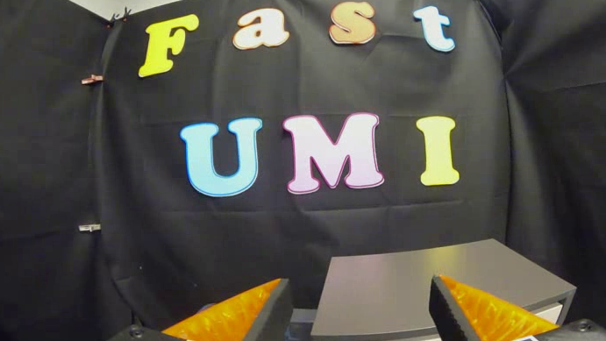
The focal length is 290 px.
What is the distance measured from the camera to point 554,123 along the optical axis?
2.580ft

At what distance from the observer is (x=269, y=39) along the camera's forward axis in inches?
42.00

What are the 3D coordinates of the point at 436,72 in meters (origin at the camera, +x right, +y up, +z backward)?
(0.542, 0.481, -1.047)

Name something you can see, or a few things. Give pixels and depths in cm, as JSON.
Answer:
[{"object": "washing machine", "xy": [407, 332], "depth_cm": 32.8}, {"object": "flat grey lid", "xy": [407, 284], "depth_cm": 46.5}]

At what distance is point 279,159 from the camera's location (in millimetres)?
1032

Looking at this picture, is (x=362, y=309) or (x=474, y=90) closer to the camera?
(x=362, y=309)

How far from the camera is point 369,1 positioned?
3.509ft

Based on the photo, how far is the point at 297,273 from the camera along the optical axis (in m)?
1.01

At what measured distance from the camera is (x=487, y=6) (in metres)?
1.04

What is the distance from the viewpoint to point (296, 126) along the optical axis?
103.1cm

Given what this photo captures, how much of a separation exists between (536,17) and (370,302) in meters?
1.42

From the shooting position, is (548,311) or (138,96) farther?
(138,96)

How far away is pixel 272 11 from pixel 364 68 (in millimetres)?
514

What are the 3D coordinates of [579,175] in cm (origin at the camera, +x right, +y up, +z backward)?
(98.0, -2.5, -67.9)

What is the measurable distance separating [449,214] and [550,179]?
470 mm

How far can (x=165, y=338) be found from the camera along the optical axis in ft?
0.25

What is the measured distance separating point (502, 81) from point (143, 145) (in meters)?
1.61

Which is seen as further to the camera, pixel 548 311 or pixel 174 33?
pixel 174 33
